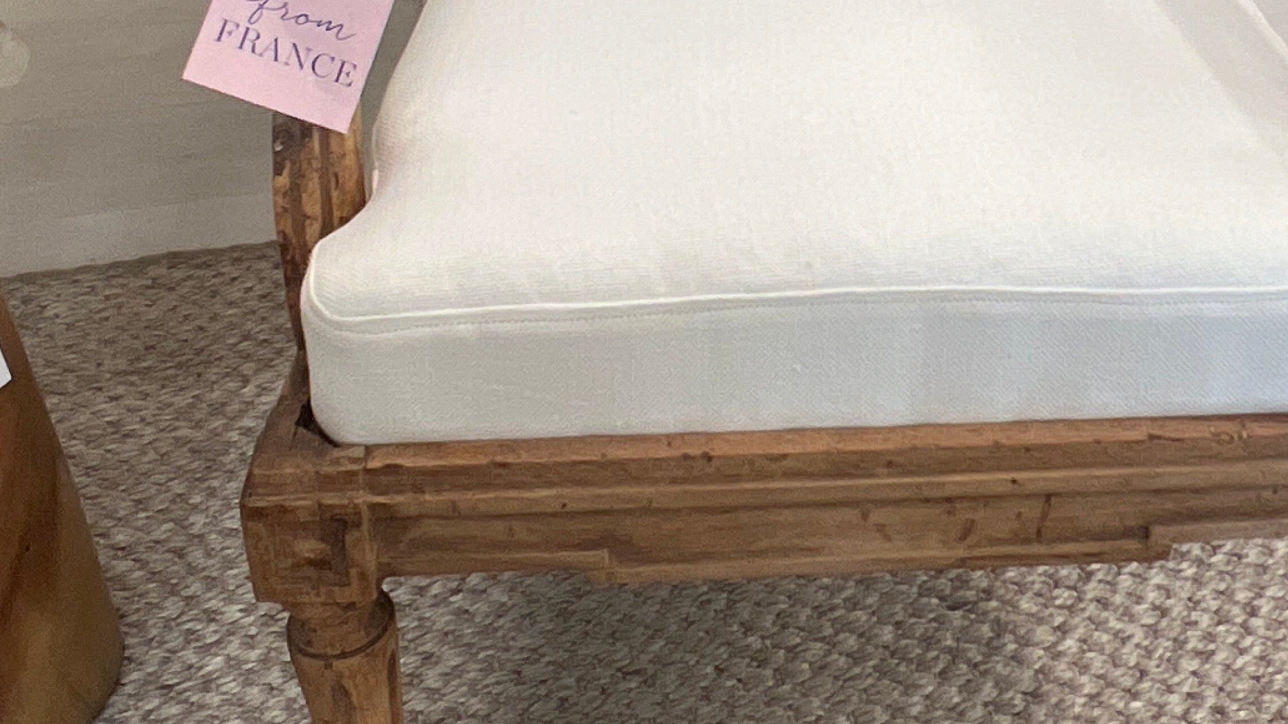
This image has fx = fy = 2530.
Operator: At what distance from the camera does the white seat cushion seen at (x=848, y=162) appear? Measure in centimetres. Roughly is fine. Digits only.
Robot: 126
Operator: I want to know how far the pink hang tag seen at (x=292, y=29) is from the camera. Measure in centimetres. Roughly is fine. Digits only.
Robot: 123
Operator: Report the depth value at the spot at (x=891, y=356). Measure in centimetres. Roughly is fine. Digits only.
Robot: 125
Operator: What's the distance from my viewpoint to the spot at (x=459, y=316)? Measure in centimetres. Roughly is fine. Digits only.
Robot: 122
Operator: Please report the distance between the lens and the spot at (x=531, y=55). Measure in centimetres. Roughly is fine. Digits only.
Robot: 133
